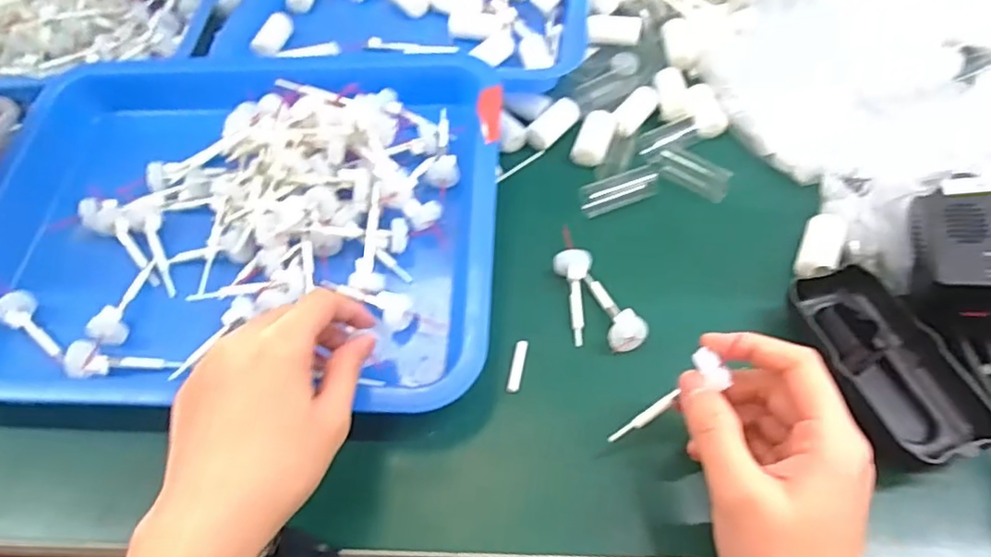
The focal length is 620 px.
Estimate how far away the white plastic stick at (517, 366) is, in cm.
34.8
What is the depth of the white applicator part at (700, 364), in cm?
29.2
